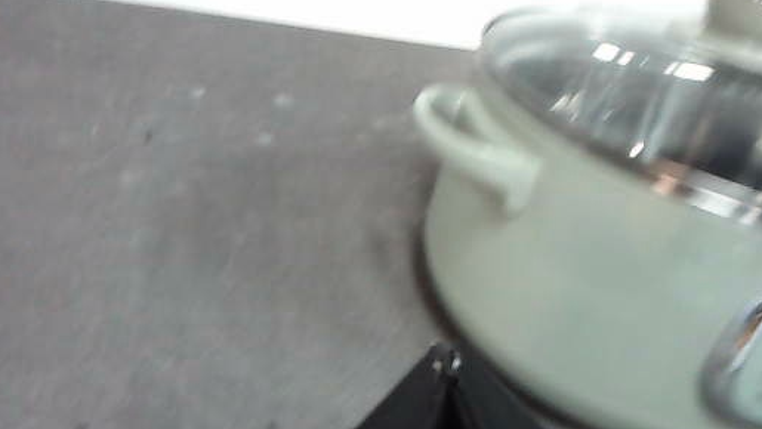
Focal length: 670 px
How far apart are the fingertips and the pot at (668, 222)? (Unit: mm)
Estimated at 142 mm.
